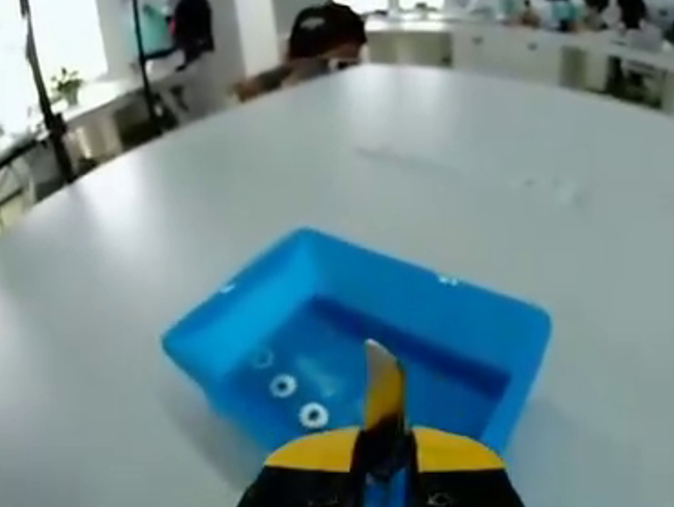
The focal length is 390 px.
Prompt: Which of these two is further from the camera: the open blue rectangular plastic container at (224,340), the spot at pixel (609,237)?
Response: I'd go with the spot at pixel (609,237).

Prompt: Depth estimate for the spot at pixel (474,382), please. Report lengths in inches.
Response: The camera is 7.9 in from the spot at pixel (474,382).

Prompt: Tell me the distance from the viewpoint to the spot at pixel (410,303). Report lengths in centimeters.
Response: It's roughly 22.1 cm from the lens.

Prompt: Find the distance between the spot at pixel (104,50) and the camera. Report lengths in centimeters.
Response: 312.3 cm, roughly.

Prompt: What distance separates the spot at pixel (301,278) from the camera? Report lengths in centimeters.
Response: Close to 26.4 cm.

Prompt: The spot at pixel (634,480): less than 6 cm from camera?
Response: no

